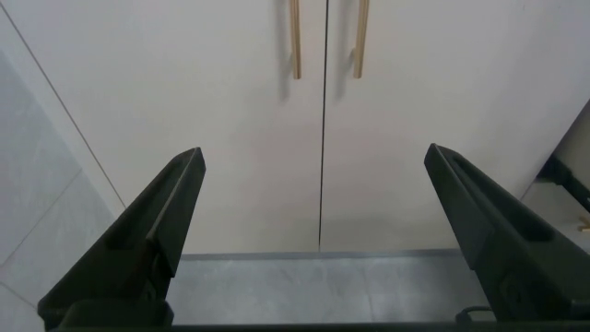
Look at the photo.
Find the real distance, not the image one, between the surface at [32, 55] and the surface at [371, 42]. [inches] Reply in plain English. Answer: The straight-line distance between the surface at [32, 55] and the surface at [371, 42] is 17.4 inches.
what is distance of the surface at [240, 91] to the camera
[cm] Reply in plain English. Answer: Measured from the camera, the surface at [240, 91] is 43.4 centimeters away.
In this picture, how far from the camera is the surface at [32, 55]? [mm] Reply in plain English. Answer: The distance from the camera to the surface at [32, 55] is 388 millimeters.
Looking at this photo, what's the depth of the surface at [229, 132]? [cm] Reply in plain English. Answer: The distance from the camera to the surface at [229, 132] is 48.4 centimeters.
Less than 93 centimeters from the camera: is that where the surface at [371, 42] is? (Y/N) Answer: Y
